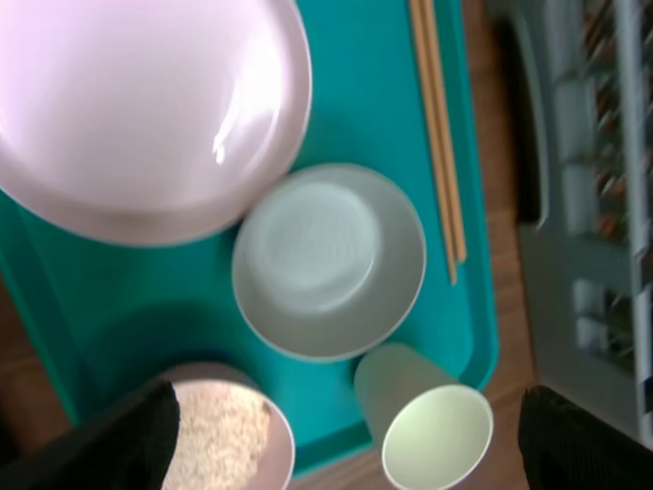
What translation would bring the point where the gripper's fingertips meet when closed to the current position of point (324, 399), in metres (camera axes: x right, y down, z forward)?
(-0.005, 0.084, 0.244)

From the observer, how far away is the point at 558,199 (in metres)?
0.300

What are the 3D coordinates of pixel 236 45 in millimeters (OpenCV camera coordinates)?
(-53, -118, 263)

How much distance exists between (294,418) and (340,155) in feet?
0.652

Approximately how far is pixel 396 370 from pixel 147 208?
0.193m

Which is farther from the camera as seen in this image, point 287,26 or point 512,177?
point 512,177

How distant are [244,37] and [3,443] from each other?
28.6 cm

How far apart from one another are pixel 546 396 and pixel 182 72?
25.3cm

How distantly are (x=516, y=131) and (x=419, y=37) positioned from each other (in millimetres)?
105

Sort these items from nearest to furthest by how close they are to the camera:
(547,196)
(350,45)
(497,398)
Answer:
(350,45) < (547,196) < (497,398)

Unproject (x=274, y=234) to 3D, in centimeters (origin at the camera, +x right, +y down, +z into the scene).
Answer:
(-3.4, -0.7, 29.2)

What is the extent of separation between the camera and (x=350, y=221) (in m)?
0.302

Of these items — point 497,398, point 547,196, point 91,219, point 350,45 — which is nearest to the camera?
point 91,219

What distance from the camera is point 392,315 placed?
0.290 m

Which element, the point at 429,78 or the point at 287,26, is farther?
the point at 429,78

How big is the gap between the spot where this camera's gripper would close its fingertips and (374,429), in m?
0.206

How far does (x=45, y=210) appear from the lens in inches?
9.71

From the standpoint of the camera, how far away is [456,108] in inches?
11.84

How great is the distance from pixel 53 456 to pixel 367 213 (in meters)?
0.251

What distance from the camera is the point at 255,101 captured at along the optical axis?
0.895ft

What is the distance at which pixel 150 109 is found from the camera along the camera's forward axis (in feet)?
0.855

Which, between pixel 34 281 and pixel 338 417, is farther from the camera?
pixel 338 417

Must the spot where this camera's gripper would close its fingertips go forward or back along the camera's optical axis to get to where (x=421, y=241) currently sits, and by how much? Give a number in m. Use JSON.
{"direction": "forward", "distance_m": 0.179}

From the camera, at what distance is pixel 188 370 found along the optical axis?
0.293 meters

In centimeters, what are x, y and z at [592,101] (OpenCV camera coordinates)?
(16.1, -8.7, 25.7)

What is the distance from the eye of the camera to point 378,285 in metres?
0.307

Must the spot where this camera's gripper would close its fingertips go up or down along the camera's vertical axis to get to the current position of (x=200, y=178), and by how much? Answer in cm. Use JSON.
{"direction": "up", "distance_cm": 7.5}
